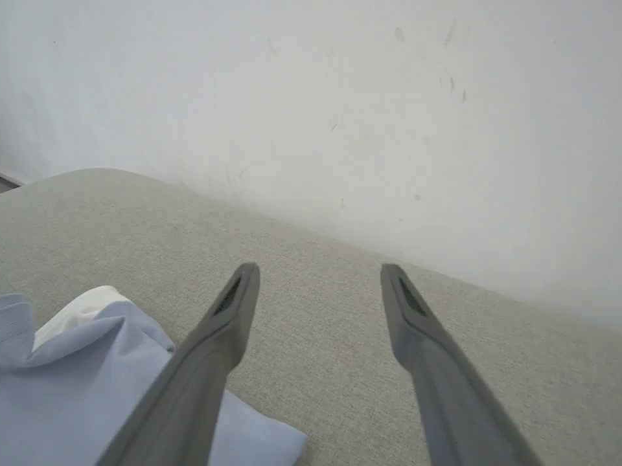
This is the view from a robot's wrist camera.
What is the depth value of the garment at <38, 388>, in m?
0.225 metres
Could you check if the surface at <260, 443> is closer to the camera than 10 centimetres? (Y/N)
N
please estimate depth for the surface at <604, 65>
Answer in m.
0.332 metres
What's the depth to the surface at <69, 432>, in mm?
204 millimetres
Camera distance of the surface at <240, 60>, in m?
0.543 metres
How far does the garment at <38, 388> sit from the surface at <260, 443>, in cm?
16.5 centimetres
